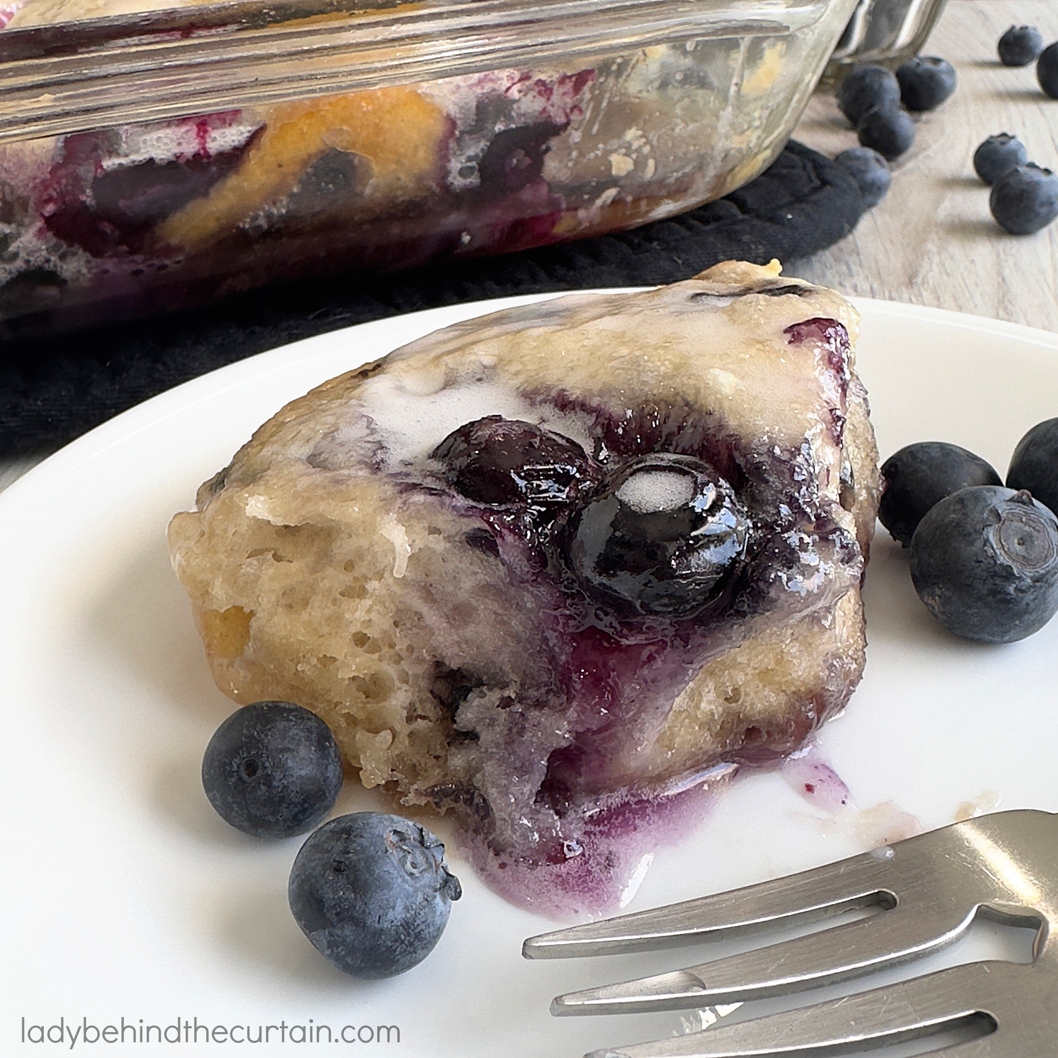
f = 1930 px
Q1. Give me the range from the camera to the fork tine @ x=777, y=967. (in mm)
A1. 174 millimetres

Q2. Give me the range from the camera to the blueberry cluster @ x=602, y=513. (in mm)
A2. 182 millimetres

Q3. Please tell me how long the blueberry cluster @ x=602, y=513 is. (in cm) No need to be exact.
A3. 3 centimetres

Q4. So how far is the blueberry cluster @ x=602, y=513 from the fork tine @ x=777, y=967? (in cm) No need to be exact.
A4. 4 centimetres

